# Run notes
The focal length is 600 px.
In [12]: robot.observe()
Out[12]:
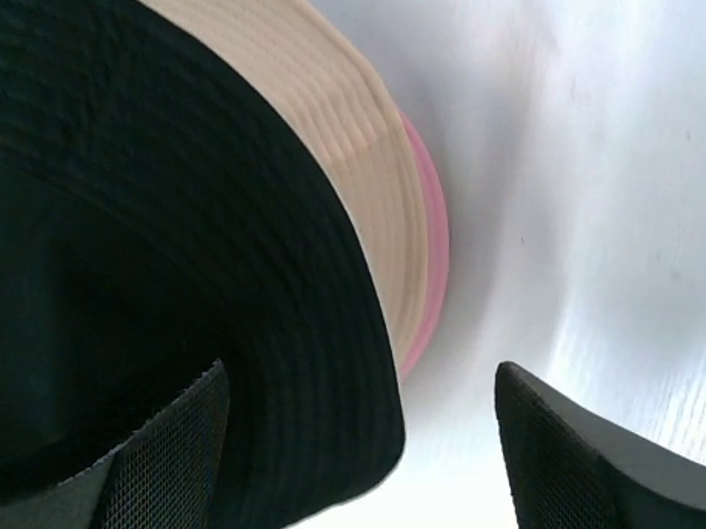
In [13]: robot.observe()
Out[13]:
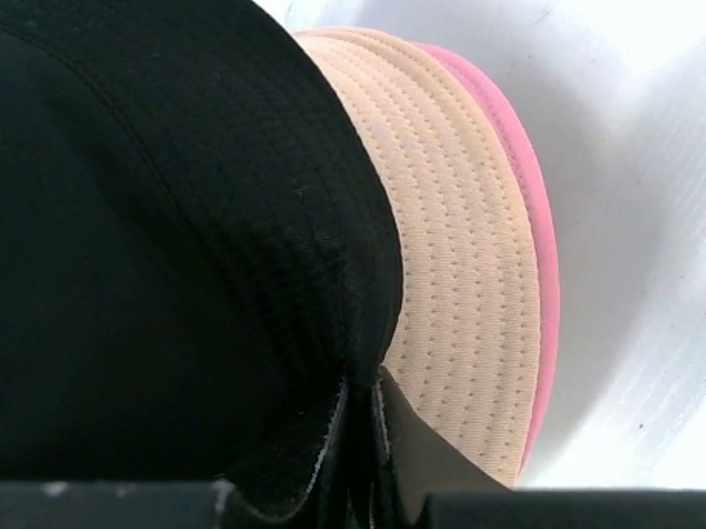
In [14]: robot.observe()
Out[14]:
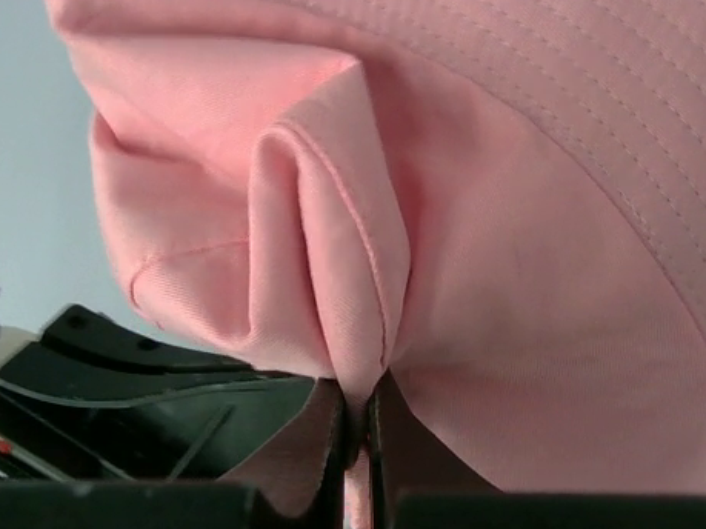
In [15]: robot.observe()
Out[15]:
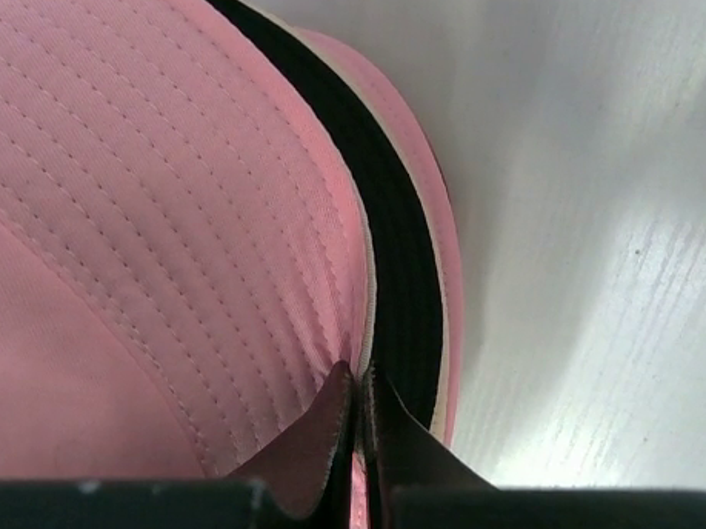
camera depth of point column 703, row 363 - 19.2 cm
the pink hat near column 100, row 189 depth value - 12.9 cm
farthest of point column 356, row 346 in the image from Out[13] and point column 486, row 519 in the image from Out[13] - point column 356, row 346 in the image from Out[13]
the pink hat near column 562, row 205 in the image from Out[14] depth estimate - 15.1 cm
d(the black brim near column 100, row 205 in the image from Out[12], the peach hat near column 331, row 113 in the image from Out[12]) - 10.4 cm
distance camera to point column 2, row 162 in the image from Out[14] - 61.0 cm
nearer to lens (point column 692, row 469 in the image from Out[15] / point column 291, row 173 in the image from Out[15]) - point column 291, row 173 in the image from Out[15]
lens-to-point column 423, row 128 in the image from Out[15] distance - 22.6 cm
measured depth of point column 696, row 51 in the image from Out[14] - 14.1 cm
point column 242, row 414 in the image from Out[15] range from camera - 13.8 cm
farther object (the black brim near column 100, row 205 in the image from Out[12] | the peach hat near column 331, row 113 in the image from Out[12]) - the peach hat
